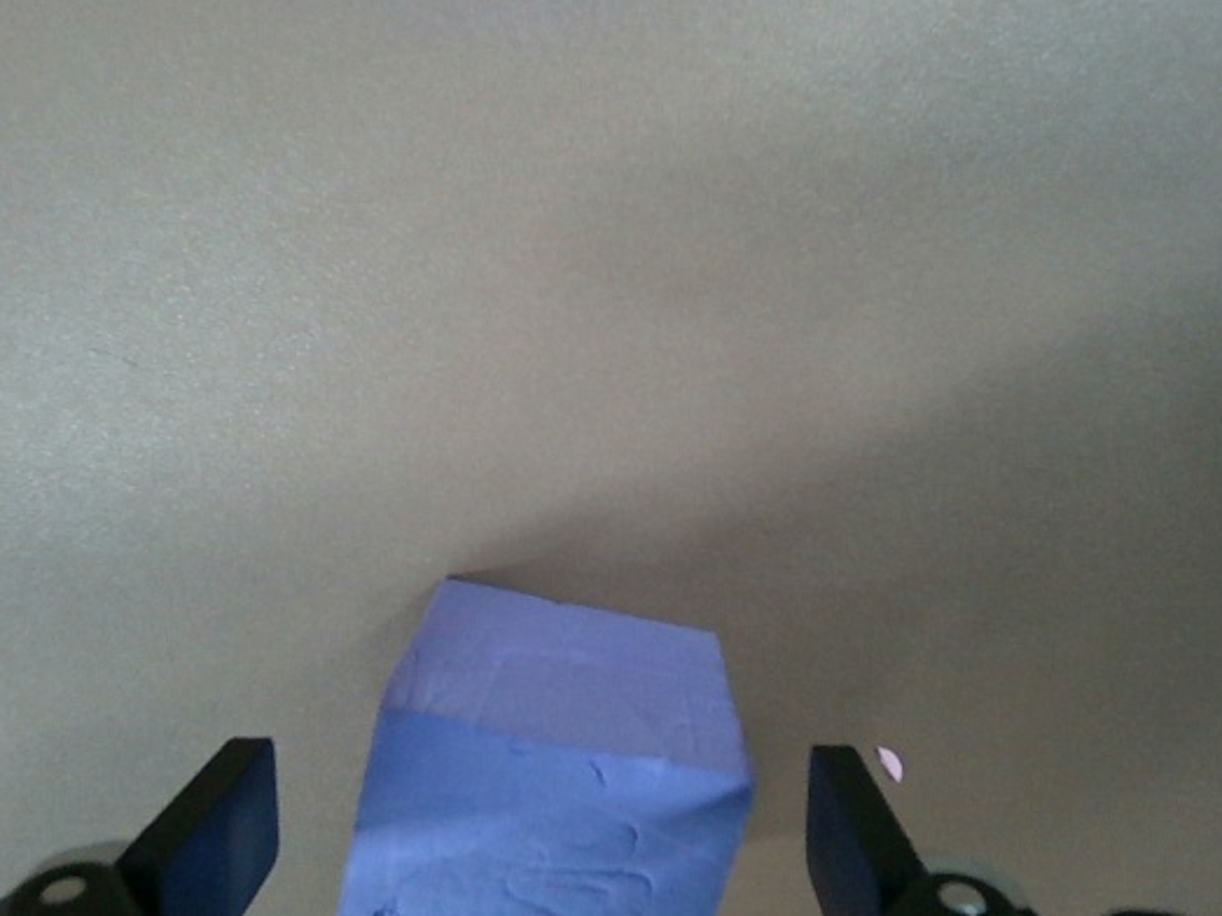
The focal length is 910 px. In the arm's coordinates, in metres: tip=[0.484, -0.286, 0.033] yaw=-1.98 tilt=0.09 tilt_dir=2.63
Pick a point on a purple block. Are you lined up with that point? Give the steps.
Purple block: pixel (559, 786)
Spot straight below the gripper: (544, 789)
Offset right in the image ≈ 0.004 m
Offset up in the image ≈ 0.013 m
Image right, in the arm's axes = (cos(yaw), sin(yaw)) = (cos(-1.98), sin(-1.98)) = (-0.398, -0.917)
Image up, in the arm's axes = (-sin(yaw), cos(yaw)) = (0.917, -0.398)
Move = offset right · image right + offset up · image up = 0.004 · (-0.398, -0.917) + 0.013 · (0.917, -0.398) = (0.010, -0.009) m
New position = tip + move = (0.484, -0.286) + (0.010, -0.009) = (0.494, -0.295) m
Length of the move = √(0.010² + (-0.009)²) = 0.013 m
Lined up (within 0.02 m)? 0.013 < 0.02, so yes
